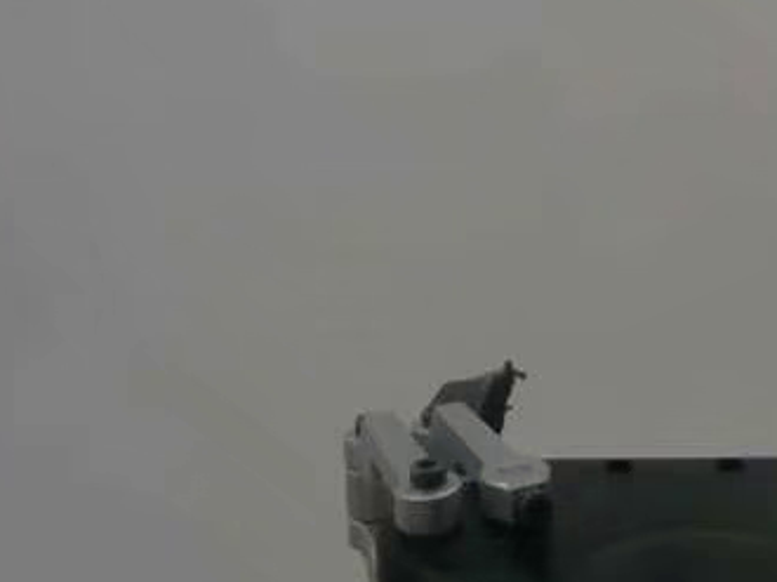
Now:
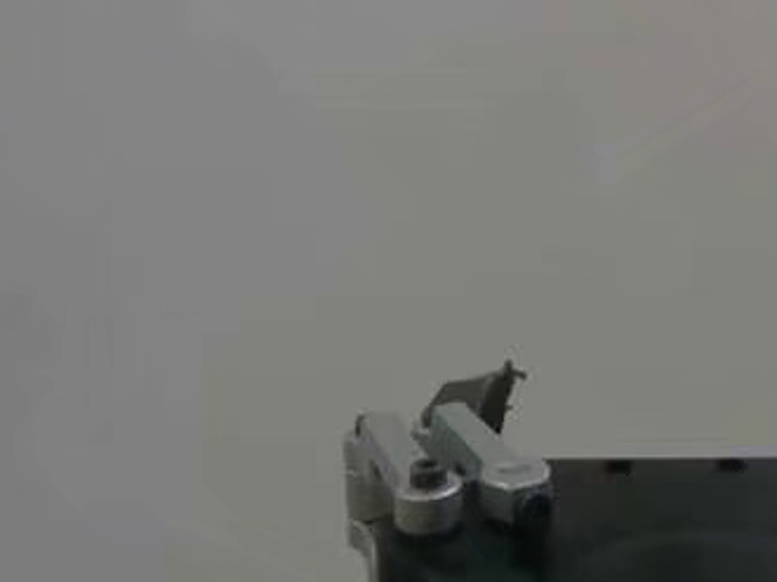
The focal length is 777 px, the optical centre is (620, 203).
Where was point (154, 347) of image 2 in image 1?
[107, 300]
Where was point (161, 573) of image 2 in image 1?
[113, 528]
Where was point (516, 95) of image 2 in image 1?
[483, 51]
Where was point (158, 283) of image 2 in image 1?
[112, 235]
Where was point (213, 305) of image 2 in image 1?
[168, 258]
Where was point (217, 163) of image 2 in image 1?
[174, 114]
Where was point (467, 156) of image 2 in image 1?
[431, 112]
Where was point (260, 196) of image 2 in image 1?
[218, 148]
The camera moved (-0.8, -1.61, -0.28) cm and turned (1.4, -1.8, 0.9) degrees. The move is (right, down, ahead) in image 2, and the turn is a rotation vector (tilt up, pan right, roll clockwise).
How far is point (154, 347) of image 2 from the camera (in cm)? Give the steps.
Match in image 1: (107, 300)
Lens distortion: small
With the camera's turn undone = (107, 300) rotated by (-1.4, 1.8, -0.9) degrees = (141, 325)
Shift in y = 325 − 347 = -22 px
Pixels from centre = 325 − 203 = 122 px
Depth = (focal length × move down − pixels from centre × move ahead) ÷ shift = (777 × (-1.61) − 122 × (-0.28)) ÷ (-22) = (-1250.97 − (-34.16)) ÷ (-22) = -1216.81 ÷ (-22) = 55.3 cm
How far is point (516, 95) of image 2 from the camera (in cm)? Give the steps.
Match in image 1: (483, 51)
Lens distortion: small
With the camera's turn undone = (483, 51) rotated by (-1.4, 1.8, -0.9) degrees = (506, 73)
Shift in y = 73 − 95 = -22 px
Pixels from centre = 73 − 203 = -130 px
Depth = (focal length × move down − pixels from centre × move ahead) ÷ shift = (777 × (-1.61) − (-130) × (-0.28)) ÷ (-22) = (-1250.97 − 36.4) ÷ (-22) = -1287.37 ÷ (-22) = 58.5 cm
